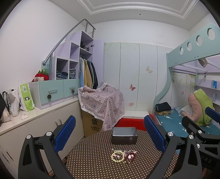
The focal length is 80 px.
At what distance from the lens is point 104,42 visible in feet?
5.680

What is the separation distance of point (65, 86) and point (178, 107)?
2265 mm

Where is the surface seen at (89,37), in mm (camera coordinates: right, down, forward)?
(-454, -1162, 1504)

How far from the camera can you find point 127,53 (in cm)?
164.5

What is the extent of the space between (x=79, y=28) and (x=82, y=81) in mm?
1491

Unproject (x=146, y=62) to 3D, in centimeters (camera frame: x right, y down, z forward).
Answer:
(75.3, -61.7, 158.1)

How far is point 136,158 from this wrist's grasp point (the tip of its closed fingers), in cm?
36.3

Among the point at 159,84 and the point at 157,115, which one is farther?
the point at 159,84

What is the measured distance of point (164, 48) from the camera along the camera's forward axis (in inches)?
55.74

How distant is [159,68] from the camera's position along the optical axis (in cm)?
152.4

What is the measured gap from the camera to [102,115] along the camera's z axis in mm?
1090

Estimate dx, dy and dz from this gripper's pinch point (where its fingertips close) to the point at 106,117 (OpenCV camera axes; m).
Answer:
(-0.047, 0.286, 0.913)

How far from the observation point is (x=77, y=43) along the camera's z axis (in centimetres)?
123.1

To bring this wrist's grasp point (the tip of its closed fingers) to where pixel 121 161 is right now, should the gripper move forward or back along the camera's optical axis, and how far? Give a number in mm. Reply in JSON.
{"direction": "forward", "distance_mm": 168}

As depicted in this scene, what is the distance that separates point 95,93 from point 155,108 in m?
1.179

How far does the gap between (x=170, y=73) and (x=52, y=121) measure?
2.133 m

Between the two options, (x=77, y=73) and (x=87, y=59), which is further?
(x=87, y=59)

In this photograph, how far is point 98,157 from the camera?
0.323 m

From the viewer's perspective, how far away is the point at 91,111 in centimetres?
115.0

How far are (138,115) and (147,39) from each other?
1.654 meters

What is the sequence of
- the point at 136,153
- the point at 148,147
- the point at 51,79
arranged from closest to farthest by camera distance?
the point at 136,153
the point at 148,147
the point at 51,79

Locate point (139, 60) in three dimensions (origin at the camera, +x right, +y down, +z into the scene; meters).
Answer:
(0.599, -0.648, 1.615)

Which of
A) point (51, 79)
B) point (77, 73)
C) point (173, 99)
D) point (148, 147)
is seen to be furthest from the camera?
point (173, 99)

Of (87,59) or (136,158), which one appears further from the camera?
(87,59)

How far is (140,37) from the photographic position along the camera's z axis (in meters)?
1.527

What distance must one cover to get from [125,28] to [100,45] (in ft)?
2.399

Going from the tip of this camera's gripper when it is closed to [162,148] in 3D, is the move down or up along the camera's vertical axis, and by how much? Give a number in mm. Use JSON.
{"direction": "down", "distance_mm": 17}
